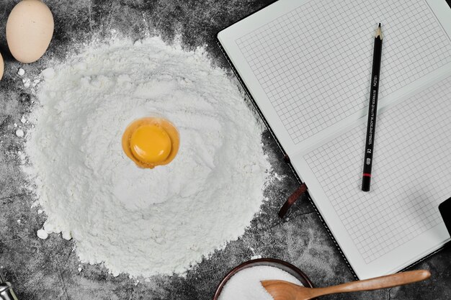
Work out how far the white flour pile @ (134, 193) is from the camera's viewpoint.
A) 82.1 cm B) 164.5 cm
-> A) 82.1 cm
Any idea how wide the raw egg yolk on flour @ (150, 142) is?
A) 5.7 cm B) 3.0 cm
-> A) 5.7 cm
Any idea how wide the black pencil @ (372, 114) is?
-> 0.8 cm
Planning a pinch grasp on the egg yolk @ (150, 144): how wide is it?
A) 8.0 cm B) 4.2 cm
-> B) 4.2 cm
50 cm: is the white flour pile @ (134, 193) wider than that?
A) Yes B) No
-> B) No
